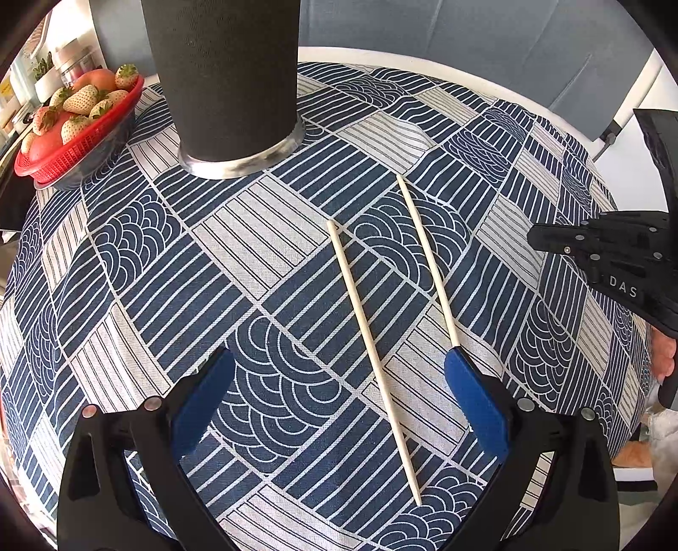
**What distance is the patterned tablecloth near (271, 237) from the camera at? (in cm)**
16.2

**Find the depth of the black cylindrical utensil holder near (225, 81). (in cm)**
11.2

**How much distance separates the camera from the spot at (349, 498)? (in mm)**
107

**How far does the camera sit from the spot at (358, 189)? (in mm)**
186

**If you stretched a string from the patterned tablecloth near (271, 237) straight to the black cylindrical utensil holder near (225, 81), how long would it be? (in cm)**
10.7

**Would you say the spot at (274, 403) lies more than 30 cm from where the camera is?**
no

